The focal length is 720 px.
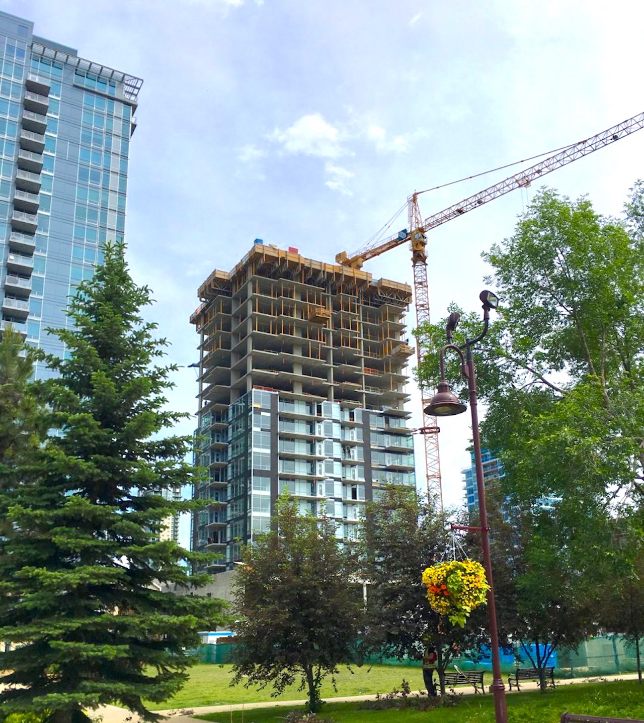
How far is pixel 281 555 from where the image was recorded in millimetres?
25422

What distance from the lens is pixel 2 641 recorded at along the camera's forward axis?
1719cm

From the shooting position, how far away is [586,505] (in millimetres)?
22438

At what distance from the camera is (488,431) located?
29.3m

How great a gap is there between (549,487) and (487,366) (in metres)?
6.72

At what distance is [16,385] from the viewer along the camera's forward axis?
2383 cm

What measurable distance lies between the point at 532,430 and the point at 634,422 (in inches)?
143

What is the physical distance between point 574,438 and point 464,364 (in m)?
8.08

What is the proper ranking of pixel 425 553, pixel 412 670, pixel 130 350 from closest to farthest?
pixel 130 350
pixel 425 553
pixel 412 670

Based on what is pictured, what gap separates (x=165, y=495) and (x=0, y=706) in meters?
7.00

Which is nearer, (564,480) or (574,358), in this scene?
(564,480)

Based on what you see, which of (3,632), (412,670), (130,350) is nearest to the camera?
(3,632)

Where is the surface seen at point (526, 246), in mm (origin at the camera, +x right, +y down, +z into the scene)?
(8114, -4572, 28609)

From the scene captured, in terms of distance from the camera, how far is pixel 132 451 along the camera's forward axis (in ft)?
66.9

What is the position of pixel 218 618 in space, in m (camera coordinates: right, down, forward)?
(-2.79, 6.92, 19.39)

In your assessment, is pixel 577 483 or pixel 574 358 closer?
pixel 577 483

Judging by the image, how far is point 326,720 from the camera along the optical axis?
21609 millimetres

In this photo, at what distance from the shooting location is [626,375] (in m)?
26.6

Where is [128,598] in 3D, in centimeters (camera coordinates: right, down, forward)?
(-515, 630, 1911)

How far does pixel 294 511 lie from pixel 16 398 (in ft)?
35.9

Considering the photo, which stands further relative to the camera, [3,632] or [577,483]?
[577,483]

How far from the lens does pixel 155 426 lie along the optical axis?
19.8 m

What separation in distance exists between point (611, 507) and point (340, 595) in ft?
31.0
